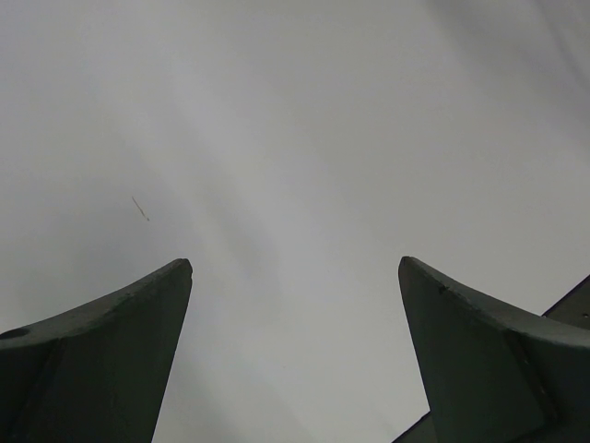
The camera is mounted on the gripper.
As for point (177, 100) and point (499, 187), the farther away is point (499, 187).
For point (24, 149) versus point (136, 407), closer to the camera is point (136, 407).
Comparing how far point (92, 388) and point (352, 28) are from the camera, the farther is point (352, 28).
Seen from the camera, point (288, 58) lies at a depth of 0.35 m.
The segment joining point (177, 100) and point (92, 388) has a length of 0.29 m.
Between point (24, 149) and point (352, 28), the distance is 0.32 m.
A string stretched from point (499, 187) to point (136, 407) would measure 0.40 m.
